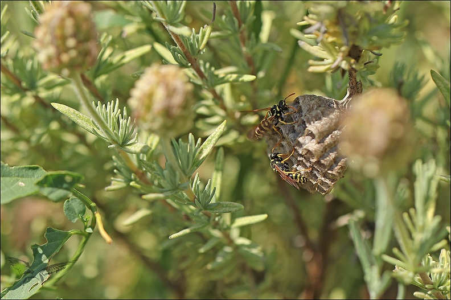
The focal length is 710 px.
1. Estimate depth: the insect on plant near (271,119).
approx. 220 millimeters
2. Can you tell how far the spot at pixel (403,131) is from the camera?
approx. 150 millimeters
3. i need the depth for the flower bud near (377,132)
approx. 148 millimeters
